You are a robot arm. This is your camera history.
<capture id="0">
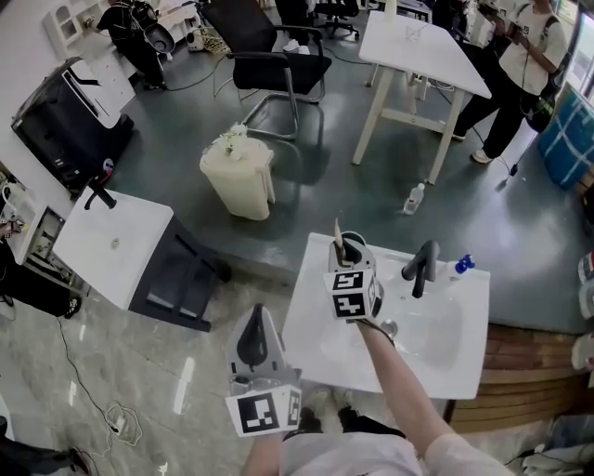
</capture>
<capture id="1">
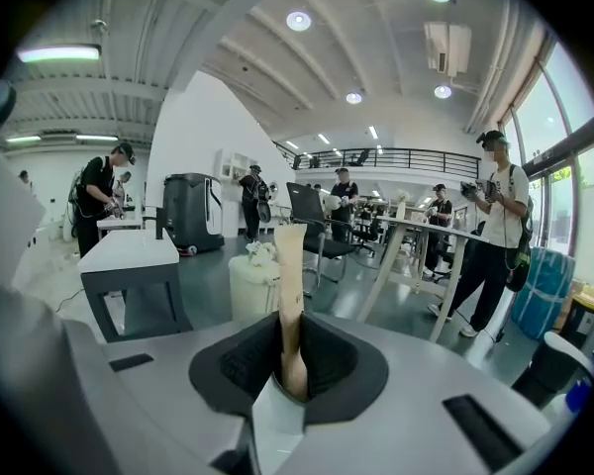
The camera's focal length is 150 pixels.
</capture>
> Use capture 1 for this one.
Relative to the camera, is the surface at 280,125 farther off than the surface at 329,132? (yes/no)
yes
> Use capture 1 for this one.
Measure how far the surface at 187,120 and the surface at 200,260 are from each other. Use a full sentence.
The straight-line distance between the surface at 187,120 and the surface at 200,260 is 2.55 m.
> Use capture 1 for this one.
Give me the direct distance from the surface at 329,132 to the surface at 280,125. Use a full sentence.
From the surface at 329,132 to the surface at 280,125 it is 2.93 m.
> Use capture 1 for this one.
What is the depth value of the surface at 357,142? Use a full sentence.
The z-distance from the camera to the surface at 357,142 is 5.69 m.
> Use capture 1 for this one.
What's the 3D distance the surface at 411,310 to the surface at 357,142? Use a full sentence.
The distance of the surface at 411,310 from the surface at 357,142 is about 6.77 m.
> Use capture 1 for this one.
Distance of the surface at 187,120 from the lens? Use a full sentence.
The picture puts the surface at 187,120 at a depth of 1.90 m.
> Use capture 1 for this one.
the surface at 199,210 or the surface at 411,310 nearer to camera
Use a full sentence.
In the depth comparison of the surface at 199,210 and the surface at 411,310, the closer one is the surface at 411,310.
